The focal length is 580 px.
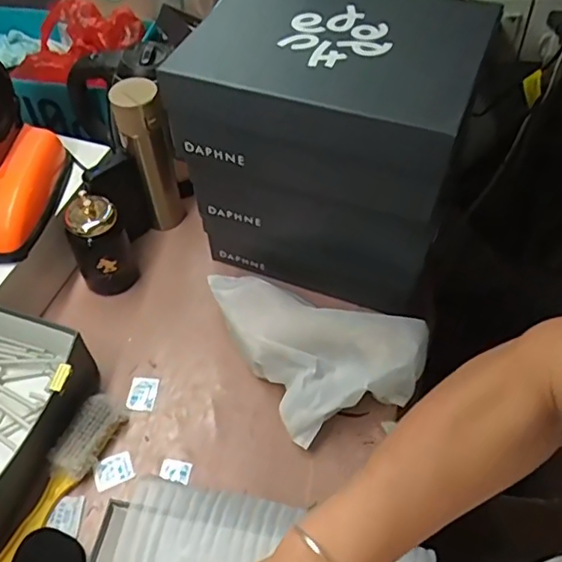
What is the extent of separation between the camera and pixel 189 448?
703 mm

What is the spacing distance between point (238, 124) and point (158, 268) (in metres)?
0.374

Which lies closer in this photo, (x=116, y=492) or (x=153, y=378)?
(x=116, y=492)

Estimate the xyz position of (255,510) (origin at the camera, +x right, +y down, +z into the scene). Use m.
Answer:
(-0.025, 0.221, 0.564)

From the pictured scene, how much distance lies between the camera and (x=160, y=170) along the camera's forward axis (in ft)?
2.727

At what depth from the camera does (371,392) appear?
718 millimetres

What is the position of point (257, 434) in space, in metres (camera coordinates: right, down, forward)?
(-0.029, 0.188, 0.718)

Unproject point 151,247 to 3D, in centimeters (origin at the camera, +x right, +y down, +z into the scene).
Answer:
(-19.9, -5.2, 88.5)

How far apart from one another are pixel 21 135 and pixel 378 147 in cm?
49.9

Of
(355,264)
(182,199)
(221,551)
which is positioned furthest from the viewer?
(182,199)

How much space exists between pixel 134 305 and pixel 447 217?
50.2cm

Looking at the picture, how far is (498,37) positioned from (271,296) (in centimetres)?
44.6

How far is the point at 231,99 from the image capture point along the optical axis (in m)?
0.560

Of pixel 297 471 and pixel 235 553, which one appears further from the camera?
pixel 297 471

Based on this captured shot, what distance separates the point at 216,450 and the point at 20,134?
490 millimetres

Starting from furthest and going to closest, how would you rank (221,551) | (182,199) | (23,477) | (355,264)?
(182,199), (355,264), (23,477), (221,551)

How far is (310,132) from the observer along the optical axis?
55.2 centimetres

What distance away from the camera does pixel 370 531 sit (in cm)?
36.5

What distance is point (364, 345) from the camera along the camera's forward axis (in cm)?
70.4

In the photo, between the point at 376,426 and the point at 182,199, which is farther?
the point at 182,199

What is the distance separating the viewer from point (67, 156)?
82.4 centimetres

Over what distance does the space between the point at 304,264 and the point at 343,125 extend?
0.289 metres

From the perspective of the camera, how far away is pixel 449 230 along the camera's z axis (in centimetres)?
93.3
